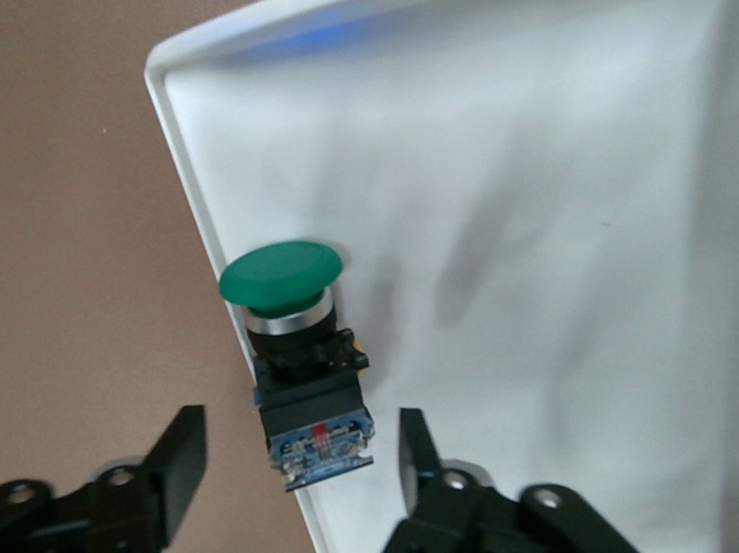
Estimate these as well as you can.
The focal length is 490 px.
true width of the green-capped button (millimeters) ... 51
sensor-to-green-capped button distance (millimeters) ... 193
